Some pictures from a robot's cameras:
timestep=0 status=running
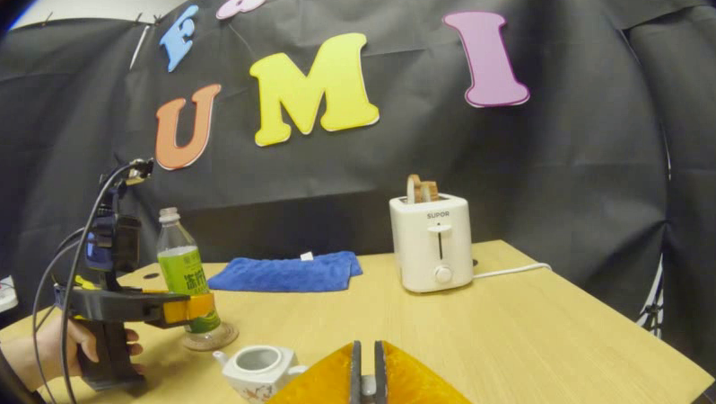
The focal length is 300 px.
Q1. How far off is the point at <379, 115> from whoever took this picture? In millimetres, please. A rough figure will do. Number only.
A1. 702

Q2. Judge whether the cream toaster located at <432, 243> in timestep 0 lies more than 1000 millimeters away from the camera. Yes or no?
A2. No.

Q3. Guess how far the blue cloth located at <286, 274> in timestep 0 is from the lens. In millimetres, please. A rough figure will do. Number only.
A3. 613

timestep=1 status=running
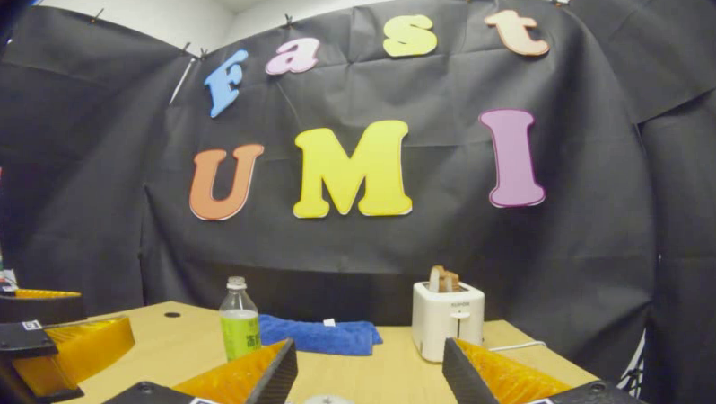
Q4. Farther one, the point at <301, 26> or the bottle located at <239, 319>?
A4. point at <301, 26>

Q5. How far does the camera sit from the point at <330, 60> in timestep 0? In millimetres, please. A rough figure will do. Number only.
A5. 732

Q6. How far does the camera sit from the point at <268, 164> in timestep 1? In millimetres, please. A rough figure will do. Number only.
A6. 973

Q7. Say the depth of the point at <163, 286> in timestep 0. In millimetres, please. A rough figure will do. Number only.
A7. 624

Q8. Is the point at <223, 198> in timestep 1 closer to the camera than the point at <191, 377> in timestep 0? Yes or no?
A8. No.

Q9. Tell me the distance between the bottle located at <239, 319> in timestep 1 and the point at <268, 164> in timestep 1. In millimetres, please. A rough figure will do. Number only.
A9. 719

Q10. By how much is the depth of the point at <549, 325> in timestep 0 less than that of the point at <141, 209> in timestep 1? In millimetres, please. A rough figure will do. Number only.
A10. 795

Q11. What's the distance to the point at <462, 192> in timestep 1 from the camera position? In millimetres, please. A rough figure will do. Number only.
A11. 746

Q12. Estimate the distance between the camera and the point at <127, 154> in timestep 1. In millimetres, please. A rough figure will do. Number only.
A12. 1040

